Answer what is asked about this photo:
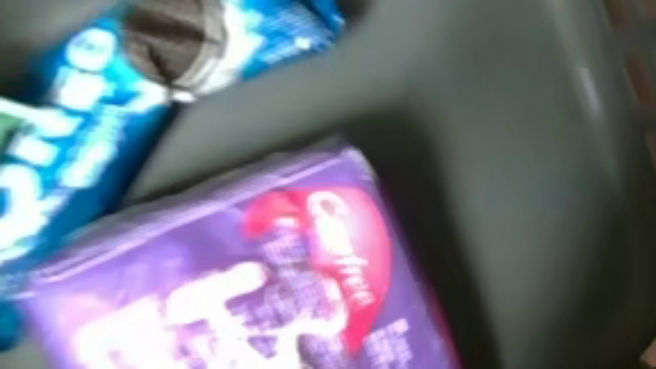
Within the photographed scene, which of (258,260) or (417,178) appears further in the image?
(417,178)

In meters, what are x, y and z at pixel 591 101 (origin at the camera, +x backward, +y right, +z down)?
(-0.306, 0.113, -0.036)

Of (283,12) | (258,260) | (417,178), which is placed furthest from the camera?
(417,178)

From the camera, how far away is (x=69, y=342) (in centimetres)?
24.4

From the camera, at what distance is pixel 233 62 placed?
0.273m

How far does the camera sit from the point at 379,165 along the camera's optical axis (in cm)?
29.8

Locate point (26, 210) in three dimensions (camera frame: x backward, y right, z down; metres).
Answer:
(-0.267, -0.102, 0.009)

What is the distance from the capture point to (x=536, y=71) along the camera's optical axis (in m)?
0.303

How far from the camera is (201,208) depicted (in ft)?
0.811

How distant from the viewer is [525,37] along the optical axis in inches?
11.87

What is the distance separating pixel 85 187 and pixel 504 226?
0.533 ft

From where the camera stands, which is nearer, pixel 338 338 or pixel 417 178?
pixel 338 338

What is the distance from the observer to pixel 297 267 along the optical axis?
247 mm

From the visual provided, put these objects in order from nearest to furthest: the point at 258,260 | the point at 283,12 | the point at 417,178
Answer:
1. the point at 258,260
2. the point at 283,12
3. the point at 417,178

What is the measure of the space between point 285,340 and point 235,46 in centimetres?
10.5

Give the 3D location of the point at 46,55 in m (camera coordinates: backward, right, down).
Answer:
(-0.274, -0.098, -0.045)

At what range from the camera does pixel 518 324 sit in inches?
11.96

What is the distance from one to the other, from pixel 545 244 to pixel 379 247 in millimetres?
92

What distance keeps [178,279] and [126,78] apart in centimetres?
7.3

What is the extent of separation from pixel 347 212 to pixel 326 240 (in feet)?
0.037

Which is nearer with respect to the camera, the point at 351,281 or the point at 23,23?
the point at 351,281

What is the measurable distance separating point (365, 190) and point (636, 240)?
137mm

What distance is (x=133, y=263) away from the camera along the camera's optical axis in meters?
0.245
